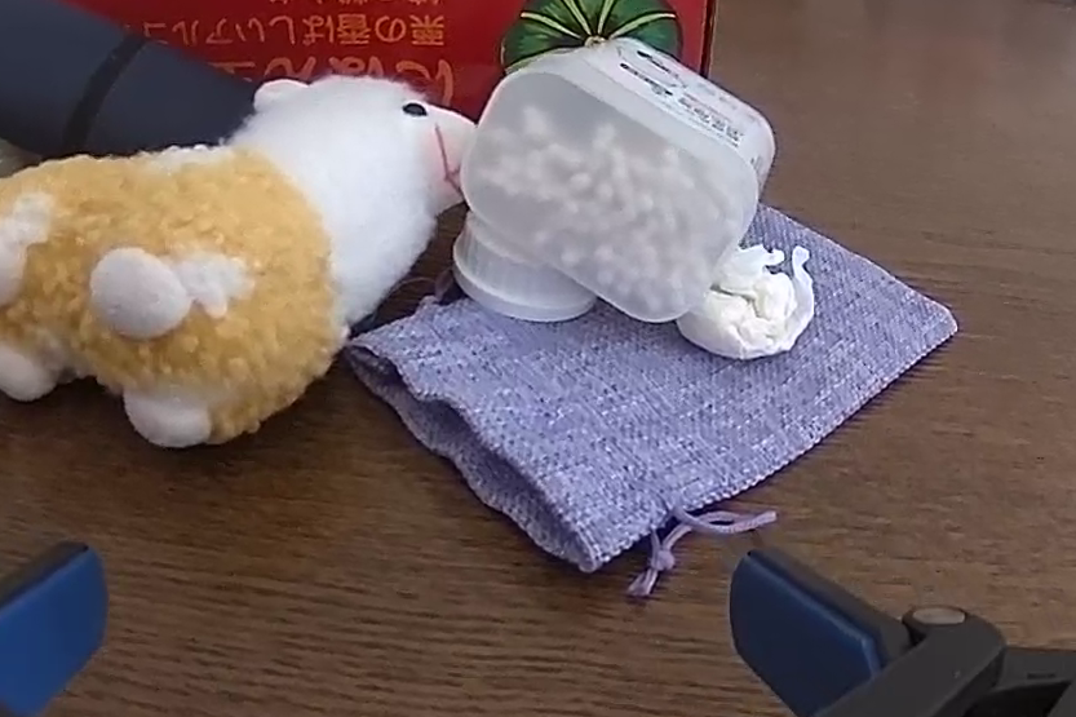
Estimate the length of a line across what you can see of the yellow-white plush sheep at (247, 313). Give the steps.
Actual size ≈ 6.0 cm
Edges: (189, 149), (281, 408)
Apparent size = √((281 − 189)² + (408 − 149)²) = 275 px
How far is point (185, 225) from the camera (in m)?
0.19
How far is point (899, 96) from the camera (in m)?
0.38
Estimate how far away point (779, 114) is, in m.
0.36
